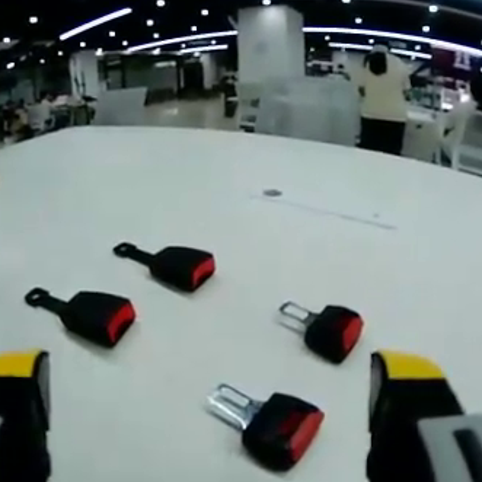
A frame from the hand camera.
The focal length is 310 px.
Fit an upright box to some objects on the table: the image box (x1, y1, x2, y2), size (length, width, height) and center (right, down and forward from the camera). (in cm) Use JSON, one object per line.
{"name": "black red seat belt buckle", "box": [208, 384, 325, 472], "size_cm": [8.9, 4.7, 3.0], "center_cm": [1.5, 13.3, 19.8]}
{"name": "black red seat belt buckle", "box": [280, 301, 364, 364], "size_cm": [9.1, 4.5, 3.0], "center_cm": [7.3, 8.2, 28.8]}
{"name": "black red seat belt buckle", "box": [25, 288, 135, 348], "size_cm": [15.5, 4.6, 3.2], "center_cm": [-18.5, 7.5, 28.9]}

